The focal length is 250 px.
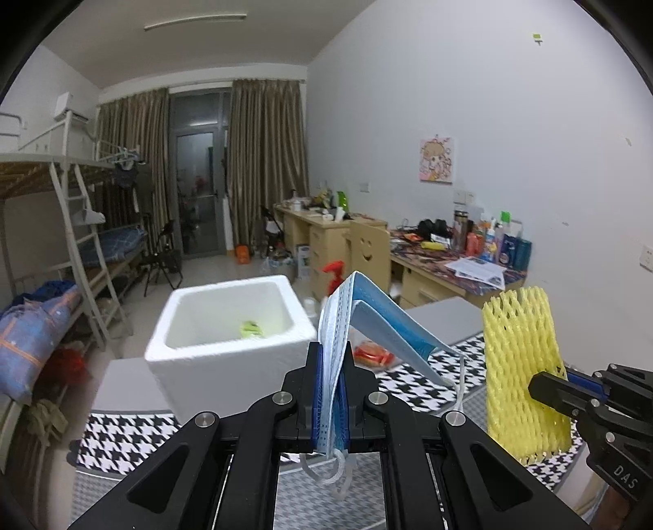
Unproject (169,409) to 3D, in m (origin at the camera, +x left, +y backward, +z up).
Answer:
(0.247, -0.298, -0.196)

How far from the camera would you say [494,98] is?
840mm

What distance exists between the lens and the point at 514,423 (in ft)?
0.323

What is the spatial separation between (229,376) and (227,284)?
16.8 cm

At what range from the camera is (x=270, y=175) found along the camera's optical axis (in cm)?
336.8

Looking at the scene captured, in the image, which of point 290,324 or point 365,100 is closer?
point 290,324

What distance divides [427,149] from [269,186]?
8.455 ft

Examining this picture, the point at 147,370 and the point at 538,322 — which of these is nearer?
the point at 538,322

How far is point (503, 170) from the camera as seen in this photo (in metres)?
0.965

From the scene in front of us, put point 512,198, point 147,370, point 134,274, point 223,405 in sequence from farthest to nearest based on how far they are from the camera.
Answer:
1. point 134,274
2. point 512,198
3. point 147,370
4. point 223,405

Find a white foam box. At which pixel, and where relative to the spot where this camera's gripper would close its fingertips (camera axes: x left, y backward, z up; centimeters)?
(229, 326), offset (15.3, -23.2, -3.1)

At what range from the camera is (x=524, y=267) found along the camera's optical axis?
0.943 meters

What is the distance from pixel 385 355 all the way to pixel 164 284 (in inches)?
117.06

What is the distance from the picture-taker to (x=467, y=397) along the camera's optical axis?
337mm

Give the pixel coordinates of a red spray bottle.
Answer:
(336, 273)

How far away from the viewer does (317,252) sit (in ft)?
6.745

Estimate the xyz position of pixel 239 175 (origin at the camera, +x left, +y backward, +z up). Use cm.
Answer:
(126.1, -318.5, 154.3)

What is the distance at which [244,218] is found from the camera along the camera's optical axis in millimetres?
3415

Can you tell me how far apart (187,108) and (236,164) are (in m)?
1.317
